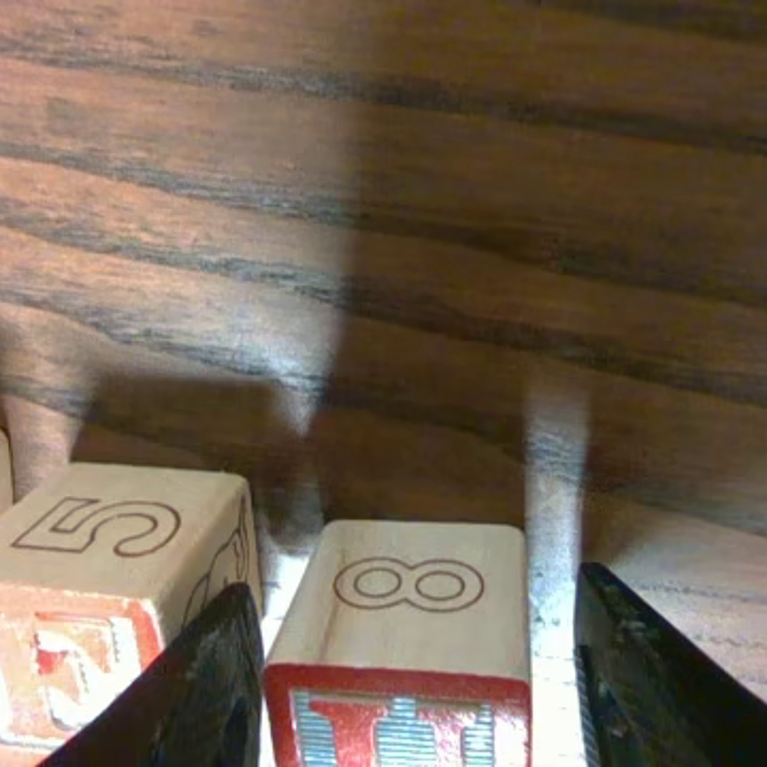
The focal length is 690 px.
Give the depth of the red-lettered wooden cube near 397,661 relative to the camera.
1. 3 inches
2. 6 inches
3. 12 inches
4. 1 inch
1.
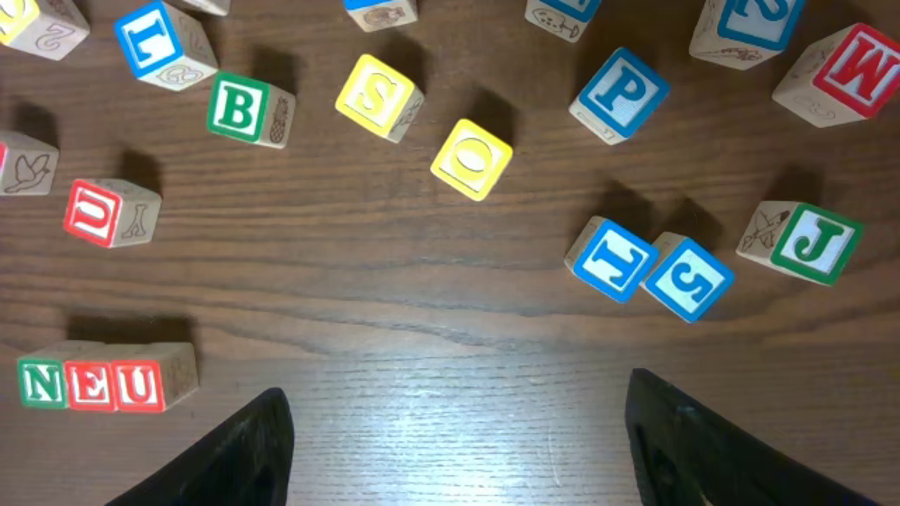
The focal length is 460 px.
Give the depth of the red-lettered wooden cube near 158,373 relative to the camera.
1. 6 inches
2. 10 inches
2.
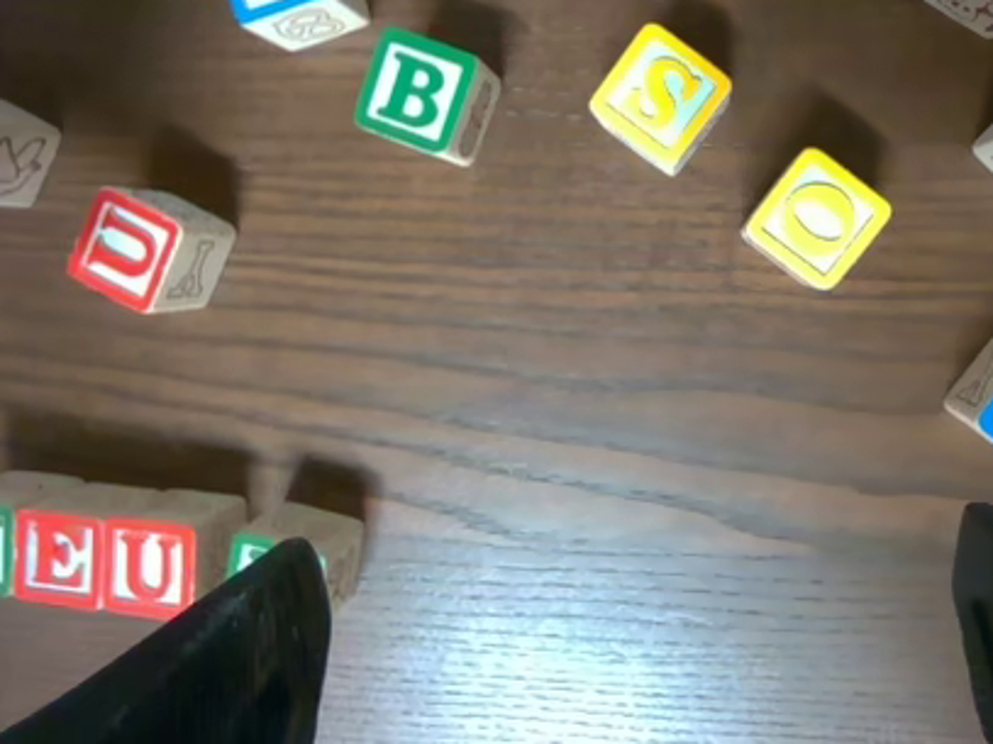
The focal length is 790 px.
Give the depth of the red-lettered wooden cube near 154,245 relative to the camera.
1. 9 inches
2. 17 inches
1.
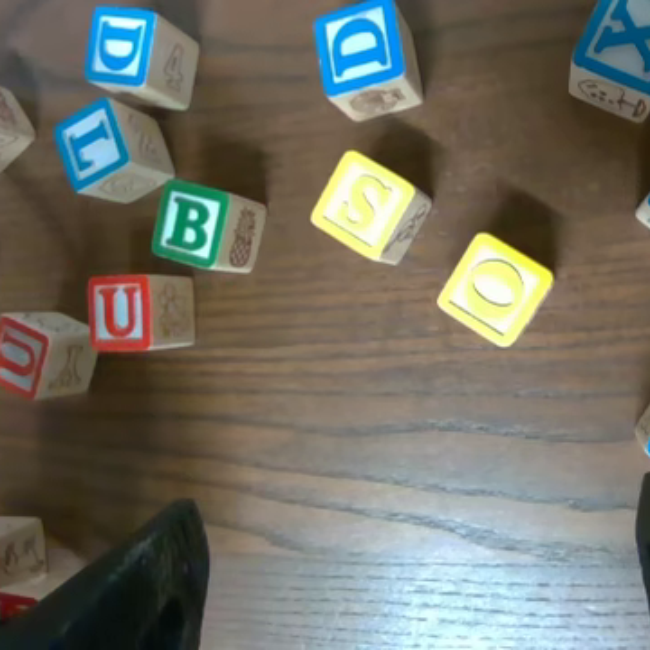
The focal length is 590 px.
Give the depth of the red-lettered wooden cube near 139,304 relative to the camera.
1. 2 inches
2. 4 inches
3. 9 inches
4. 1 inch
3.
